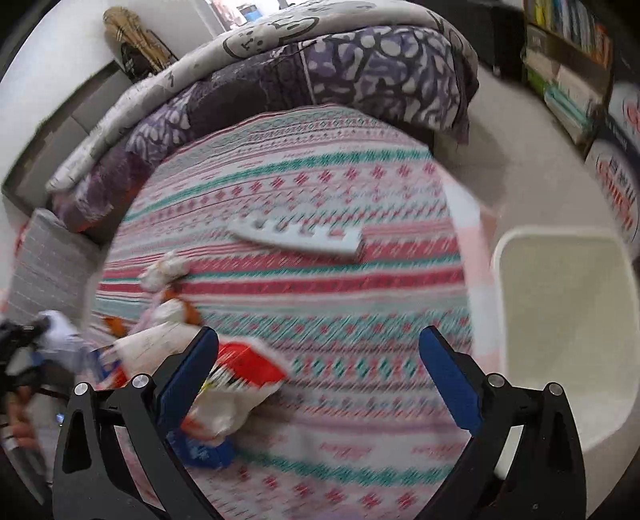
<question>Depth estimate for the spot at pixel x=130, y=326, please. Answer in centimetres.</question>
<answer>About 27.5 cm</answer>
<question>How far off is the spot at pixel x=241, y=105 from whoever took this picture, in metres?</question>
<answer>About 0.386 m</answer>
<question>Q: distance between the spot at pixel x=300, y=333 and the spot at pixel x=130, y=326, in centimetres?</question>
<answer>About 27.6 cm</answer>
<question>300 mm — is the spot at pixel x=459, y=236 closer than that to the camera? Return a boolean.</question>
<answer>True</answer>
